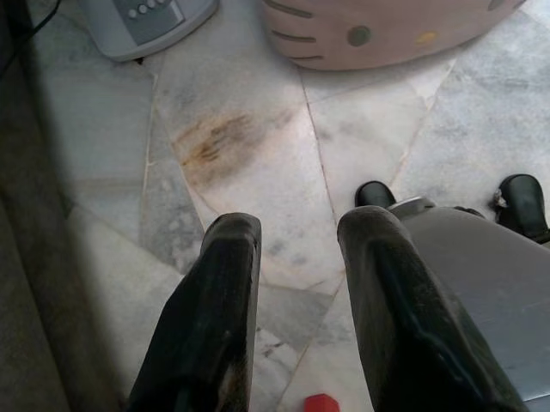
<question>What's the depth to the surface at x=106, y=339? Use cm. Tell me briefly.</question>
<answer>The depth is 68 centimeters.</answer>
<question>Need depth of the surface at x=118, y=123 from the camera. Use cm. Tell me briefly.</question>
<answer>The camera is 65 centimeters from the surface at x=118, y=123.</answer>
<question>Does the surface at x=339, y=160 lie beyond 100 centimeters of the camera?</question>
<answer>no</answer>
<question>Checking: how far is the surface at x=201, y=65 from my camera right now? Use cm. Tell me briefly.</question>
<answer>I'd estimate 63 centimeters.</answer>
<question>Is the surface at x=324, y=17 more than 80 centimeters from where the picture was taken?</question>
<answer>no</answer>
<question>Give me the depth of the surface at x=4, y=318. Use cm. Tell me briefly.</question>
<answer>That's 40 centimeters.</answer>
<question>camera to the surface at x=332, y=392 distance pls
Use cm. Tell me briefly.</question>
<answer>It's about 65 centimeters away.</answer>
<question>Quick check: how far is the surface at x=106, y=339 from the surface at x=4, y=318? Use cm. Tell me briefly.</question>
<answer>Close to 31 centimeters.</answer>
